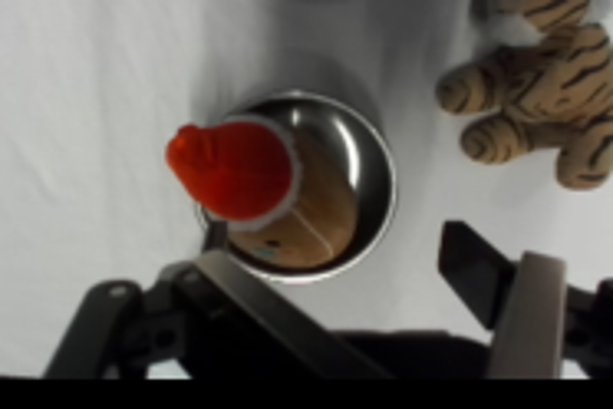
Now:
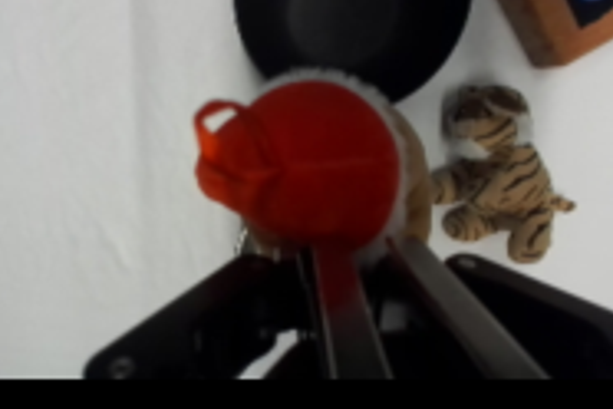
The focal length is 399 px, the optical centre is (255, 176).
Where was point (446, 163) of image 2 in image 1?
[474, 57]
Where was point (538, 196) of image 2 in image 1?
[607, 97]
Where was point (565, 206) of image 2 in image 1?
out of view
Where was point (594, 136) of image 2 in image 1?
out of view
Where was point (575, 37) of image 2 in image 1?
out of view
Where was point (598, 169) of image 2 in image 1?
out of view
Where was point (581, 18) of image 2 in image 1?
out of view
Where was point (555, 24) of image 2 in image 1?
out of view
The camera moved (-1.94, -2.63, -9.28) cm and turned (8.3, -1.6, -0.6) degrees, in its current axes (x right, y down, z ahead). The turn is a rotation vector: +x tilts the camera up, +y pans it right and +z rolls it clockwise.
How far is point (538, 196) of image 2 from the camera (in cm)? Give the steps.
In image 1: (607, 97)
Lens distortion: small
Corrected for the turn = (607, 97) rotated by (-8.3, 1.6, 0.6) degrees = (621, 158)
Disparity in x = 621 - 538 = 83 px
Pixels from centre = 621 - 255 = 366 px
Depth = (focal length · move right - pixels from centre · move ahead) / disparity = (399 · (-1.94) - 366 · (-9.28)) / 83 = (-774.06 - (-3396.48)) / 83 = 2622.42 / 83 = 31.6 cm
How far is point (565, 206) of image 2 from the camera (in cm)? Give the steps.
In image 1: out of view, so can't triangulate
Depth by eye ≈ 36.0 cm
